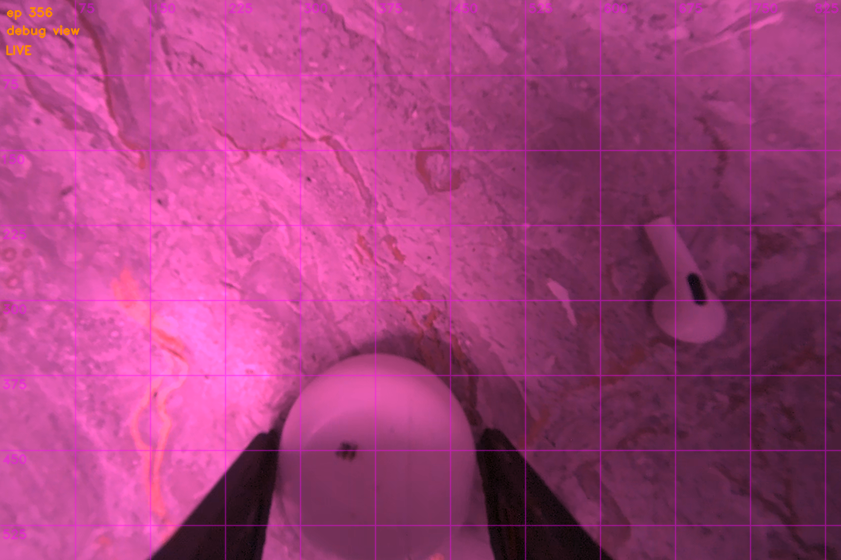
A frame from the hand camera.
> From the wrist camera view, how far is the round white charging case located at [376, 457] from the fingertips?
around 0.016 m
